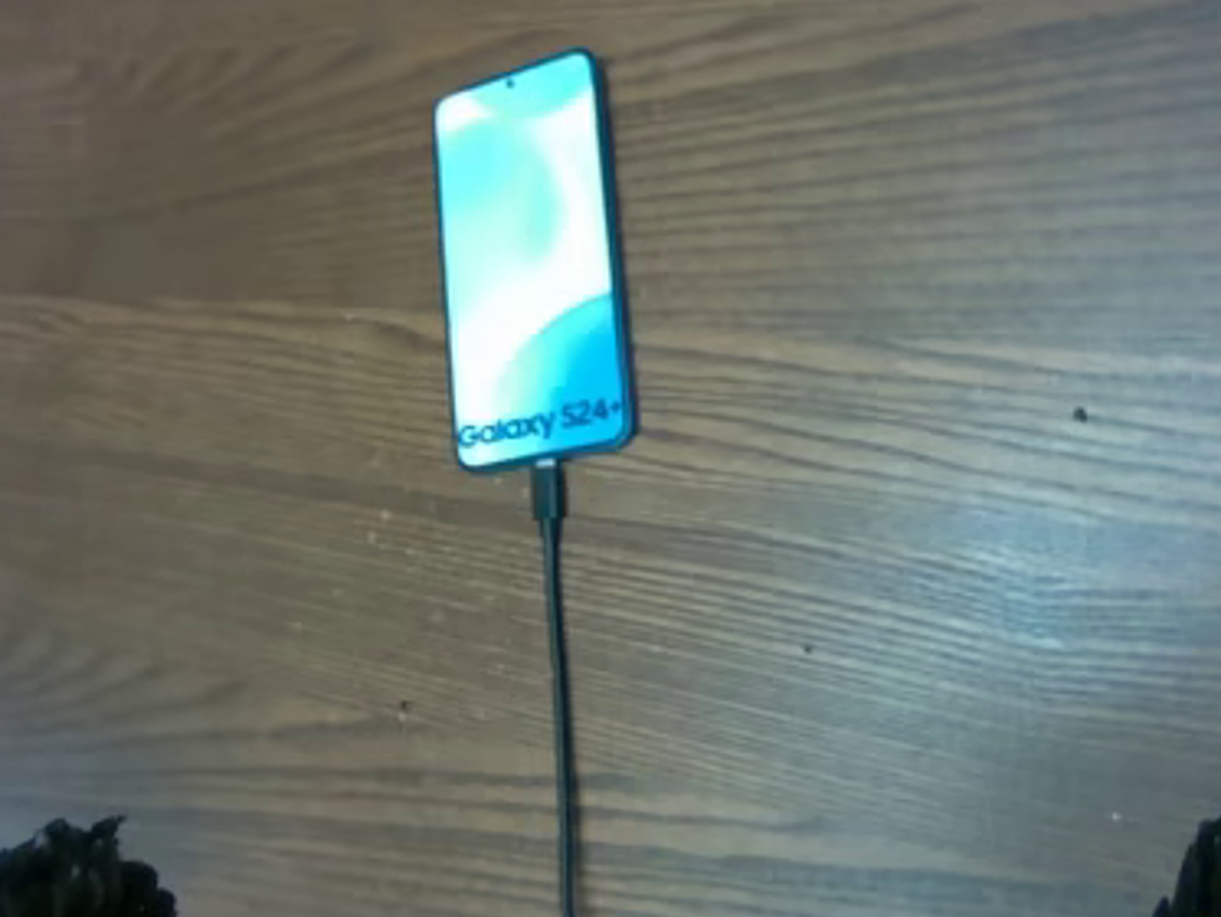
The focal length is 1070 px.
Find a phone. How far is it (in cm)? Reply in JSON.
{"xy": [525, 191], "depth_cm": 41.4}
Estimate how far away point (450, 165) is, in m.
0.430
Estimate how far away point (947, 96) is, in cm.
36.3
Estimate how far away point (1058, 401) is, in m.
0.339
